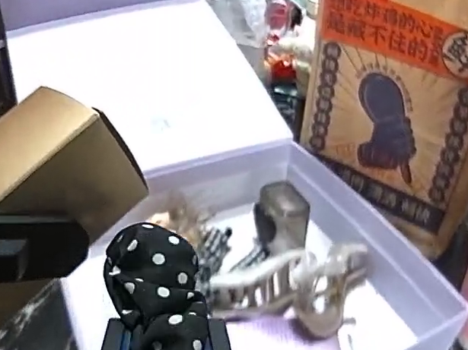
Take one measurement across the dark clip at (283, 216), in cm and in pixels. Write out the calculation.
True span ≈ 4.5 cm
Opposite edges: (254, 222), (310, 212)
Span in pixels = √((310 − 254)² + (222 − 212)²) = 57 px
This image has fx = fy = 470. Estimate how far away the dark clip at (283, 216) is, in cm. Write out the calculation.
Distance from the camera = focal length × true span ÷ span in pixels = 470 × 4.5 ÷ 57 = 37.1 cm
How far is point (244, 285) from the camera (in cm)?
29.3
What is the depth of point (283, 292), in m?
0.299
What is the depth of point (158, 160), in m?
0.375
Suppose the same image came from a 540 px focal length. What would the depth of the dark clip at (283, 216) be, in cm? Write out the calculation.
Distance from the camera = focal length × true span ÷ span in pixels = 540 × 4.5 ÷ 57 = 42.6 cm
